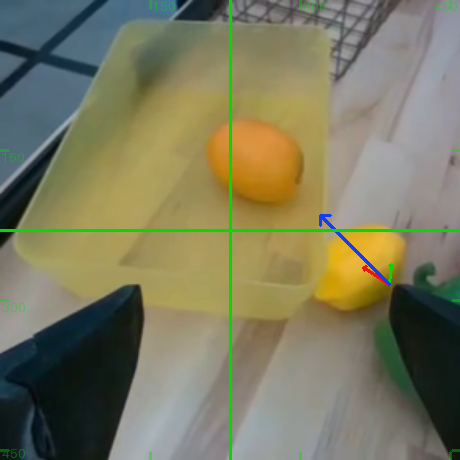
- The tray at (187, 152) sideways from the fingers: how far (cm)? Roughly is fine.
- 5 cm left
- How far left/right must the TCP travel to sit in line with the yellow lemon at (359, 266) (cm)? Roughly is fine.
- 7 cm right
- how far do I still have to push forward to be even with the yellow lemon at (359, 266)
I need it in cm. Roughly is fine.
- 14 cm
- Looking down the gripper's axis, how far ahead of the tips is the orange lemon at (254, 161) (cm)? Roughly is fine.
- 20 cm
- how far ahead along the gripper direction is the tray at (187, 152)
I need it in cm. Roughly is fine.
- 28 cm
